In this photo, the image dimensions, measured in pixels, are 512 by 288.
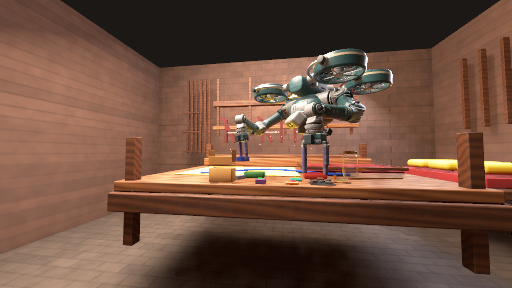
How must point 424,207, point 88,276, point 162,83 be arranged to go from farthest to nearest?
point 162,83, point 88,276, point 424,207

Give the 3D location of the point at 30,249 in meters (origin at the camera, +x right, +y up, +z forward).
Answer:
(-2.075, -0.971, 1.698)

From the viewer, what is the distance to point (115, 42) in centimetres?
275.8

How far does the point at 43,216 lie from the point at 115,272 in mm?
1296

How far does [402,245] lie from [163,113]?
4.09 meters

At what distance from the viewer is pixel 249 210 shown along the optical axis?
94.7 centimetres

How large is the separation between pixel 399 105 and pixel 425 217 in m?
2.94

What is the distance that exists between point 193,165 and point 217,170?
270.2 centimetres

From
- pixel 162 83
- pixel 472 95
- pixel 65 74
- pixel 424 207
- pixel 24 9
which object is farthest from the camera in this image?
pixel 162 83

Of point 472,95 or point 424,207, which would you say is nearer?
point 424,207

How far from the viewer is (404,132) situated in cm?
304.8

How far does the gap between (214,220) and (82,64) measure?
2569 millimetres

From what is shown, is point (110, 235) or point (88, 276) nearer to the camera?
point (88, 276)

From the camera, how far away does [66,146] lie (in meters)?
2.12

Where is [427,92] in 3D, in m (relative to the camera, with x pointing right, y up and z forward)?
(2.811, 0.844, 3.025)

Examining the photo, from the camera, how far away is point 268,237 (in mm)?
1934

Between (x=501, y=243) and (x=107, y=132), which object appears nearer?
(x=501, y=243)

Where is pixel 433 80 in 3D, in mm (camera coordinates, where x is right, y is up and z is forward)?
(2890, 1034, 3005)

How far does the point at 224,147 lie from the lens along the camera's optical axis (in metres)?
3.48

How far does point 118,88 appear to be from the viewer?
9.196ft

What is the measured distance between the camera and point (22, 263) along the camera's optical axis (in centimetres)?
148.5

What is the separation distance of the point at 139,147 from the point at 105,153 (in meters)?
1.98

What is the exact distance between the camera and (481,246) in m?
0.85
